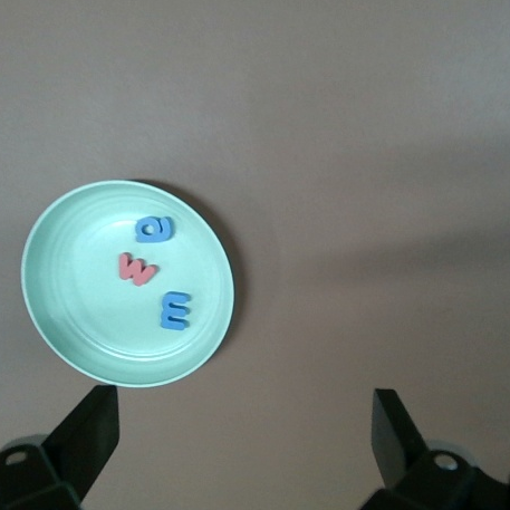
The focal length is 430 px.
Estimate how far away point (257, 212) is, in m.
0.399
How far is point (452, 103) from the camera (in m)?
0.367
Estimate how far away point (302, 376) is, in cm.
43.4
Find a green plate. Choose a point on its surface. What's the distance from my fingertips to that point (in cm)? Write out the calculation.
Where the fingertips would meet: at (246, 410), depth ~ 16.4 cm
Green plate: at (134, 323), depth ~ 42.6 cm
Ahead = object depth - fingertip depth = 42.6 - 16.4 = 26.2 cm
Right of the fingertips ~ -12.7 cm
Down from the fingertips ~ 1.3 cm
Total distance = sqrt(ahead**2 + right**2 + down**2) = sqrt(26.2**2 + (-12.7)**2 + 1.3**2) = 29.1 cm
